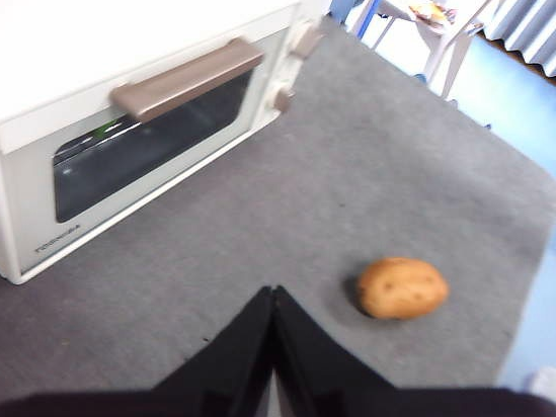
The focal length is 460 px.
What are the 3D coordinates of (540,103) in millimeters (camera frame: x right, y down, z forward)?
(1522, -609, 2705)

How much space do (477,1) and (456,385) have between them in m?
1.552

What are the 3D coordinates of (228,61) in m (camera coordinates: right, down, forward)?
(-0.038, -0.113, 0.352)

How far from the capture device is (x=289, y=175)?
574 mm

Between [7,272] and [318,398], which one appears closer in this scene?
[318,398]

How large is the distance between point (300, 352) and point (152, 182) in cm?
37.1

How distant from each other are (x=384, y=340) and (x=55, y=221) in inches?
12.95

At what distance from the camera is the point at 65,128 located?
0.283 metres

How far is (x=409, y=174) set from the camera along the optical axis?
65.3 centimetres

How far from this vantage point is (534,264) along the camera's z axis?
2.025ft

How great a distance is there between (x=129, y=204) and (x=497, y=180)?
21.75 inches

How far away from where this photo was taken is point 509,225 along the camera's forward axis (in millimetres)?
653

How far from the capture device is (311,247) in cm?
51.6

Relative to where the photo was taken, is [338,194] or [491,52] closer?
[338,194]

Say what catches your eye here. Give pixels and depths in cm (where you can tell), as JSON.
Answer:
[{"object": "oven", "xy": [134, 117]}, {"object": "potato", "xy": [403, 287], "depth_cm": 45.3}, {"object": "glass", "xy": [107, 129]}]

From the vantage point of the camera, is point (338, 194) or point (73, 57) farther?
point (338, 194)

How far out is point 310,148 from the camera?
24.37 inches

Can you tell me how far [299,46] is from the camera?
1.556ft
